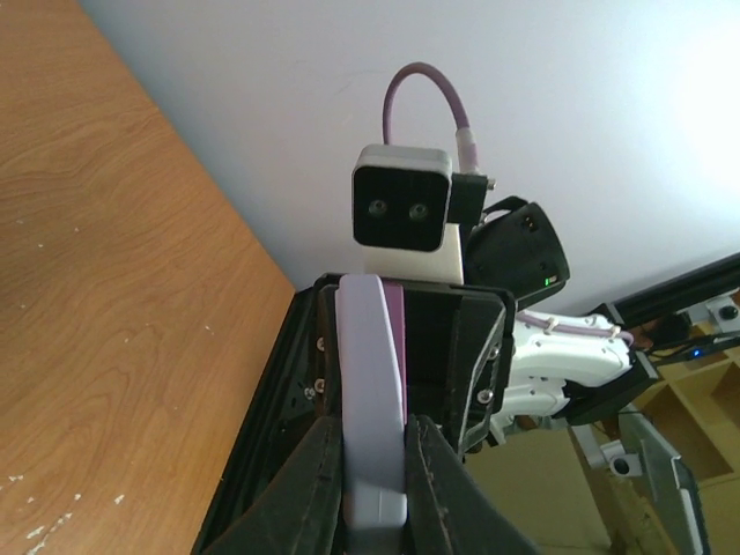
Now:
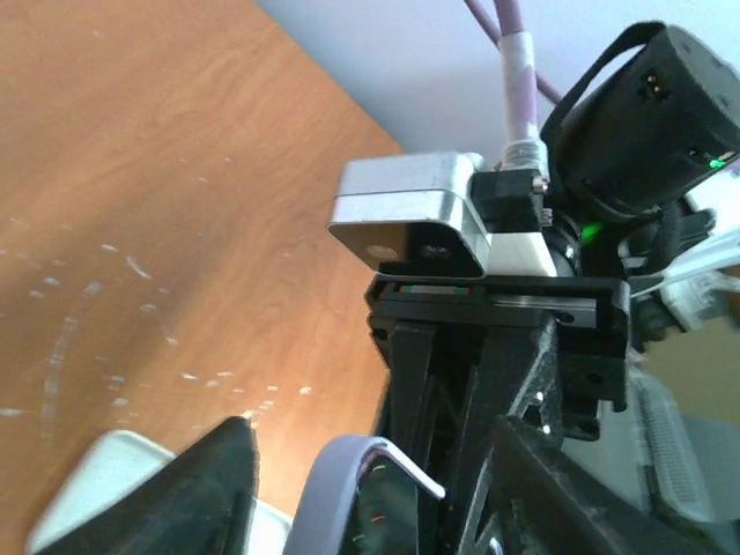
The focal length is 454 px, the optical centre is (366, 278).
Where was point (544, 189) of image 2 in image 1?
moved
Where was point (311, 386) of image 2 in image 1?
[127, 494]
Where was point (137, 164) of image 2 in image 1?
out of view
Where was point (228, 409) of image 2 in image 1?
[12, 528]
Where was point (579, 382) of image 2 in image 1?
moved
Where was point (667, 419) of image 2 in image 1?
hidden
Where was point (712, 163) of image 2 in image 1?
moved
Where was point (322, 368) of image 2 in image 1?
[145, 472]
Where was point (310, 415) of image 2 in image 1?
[120, 530]
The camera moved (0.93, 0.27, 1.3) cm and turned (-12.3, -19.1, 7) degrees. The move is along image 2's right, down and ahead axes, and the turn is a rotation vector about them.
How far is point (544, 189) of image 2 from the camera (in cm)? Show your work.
Same point in image 1: it moved, so can't triangulate
Depth by eye: about 12.0 cm
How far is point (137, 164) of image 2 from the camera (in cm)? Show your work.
Same point in image 1: out of view, so can't triangulate
Depth by eye: about 37.2 cm
